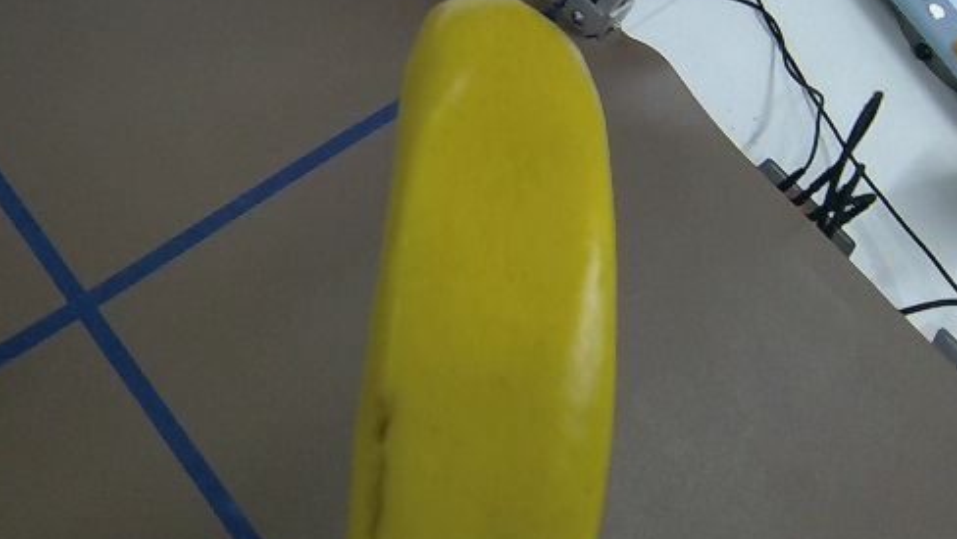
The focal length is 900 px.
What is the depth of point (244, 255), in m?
0.49
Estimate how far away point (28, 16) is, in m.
0.53
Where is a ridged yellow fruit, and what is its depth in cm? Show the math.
Location: (485, 422)
Opposite edges: (373, 320), (613, 347)
Apparent size = sqrt((613 - 373)**2 + (347 - 320)**2) = 242 px
Actual size ~ 3.2 cm
Distance from the camera = focal length * actual size / apparent size = 900 * 3.2 / 242 = 11.9 cm
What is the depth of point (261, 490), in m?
0.43
